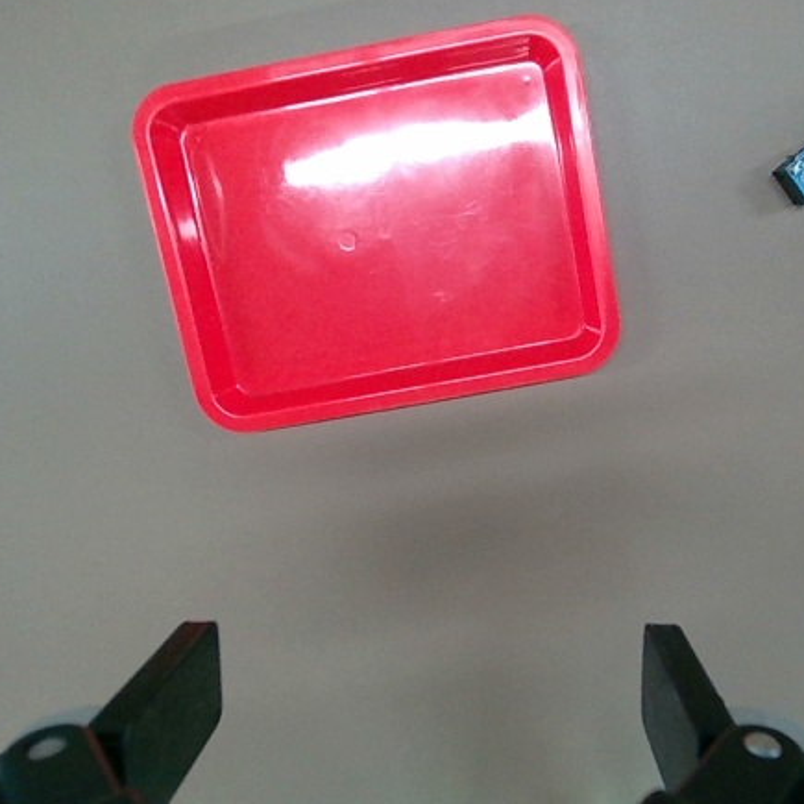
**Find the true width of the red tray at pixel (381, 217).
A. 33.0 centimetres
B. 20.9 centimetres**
A

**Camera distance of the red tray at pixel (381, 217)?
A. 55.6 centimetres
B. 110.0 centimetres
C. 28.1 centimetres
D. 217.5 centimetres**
A

